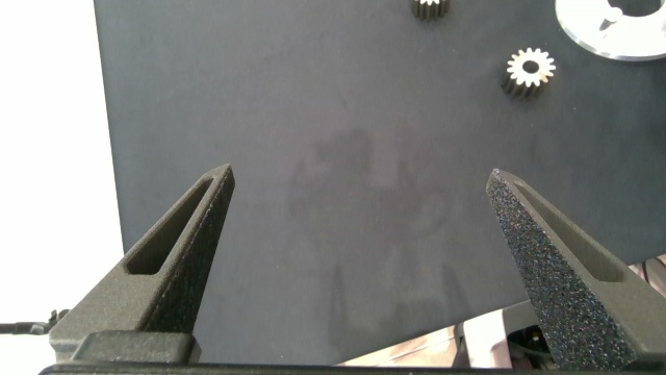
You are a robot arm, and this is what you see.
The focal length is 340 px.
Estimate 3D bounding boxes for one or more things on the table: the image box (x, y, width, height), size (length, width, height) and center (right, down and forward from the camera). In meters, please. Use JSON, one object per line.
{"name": "small metal gear", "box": [502, 48, 54, 50], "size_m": [0.040, 0.038, 0.027], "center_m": [0.189, -0.109, 0.328]}

